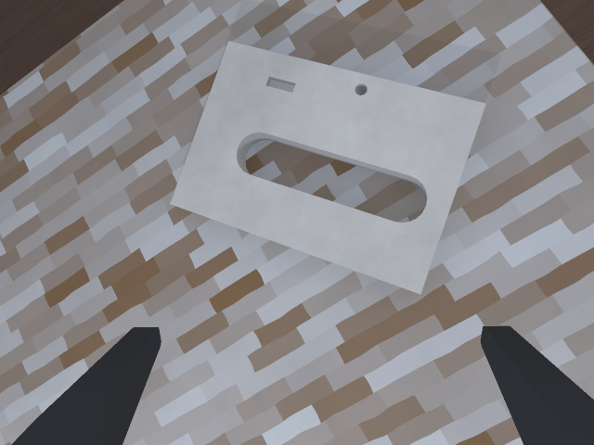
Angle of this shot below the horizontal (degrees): 75 deg
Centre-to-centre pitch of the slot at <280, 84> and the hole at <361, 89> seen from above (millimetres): 65 millimeters
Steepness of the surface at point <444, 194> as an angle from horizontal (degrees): 0 deg
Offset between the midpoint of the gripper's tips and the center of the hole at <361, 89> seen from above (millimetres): 157 millimeters
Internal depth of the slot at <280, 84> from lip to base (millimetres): 6 millimeters
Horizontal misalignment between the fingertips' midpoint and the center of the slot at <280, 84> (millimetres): 180 millimeters
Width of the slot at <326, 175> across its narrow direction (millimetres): 35 millimeters
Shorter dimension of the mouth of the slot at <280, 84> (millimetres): 8 millimeters
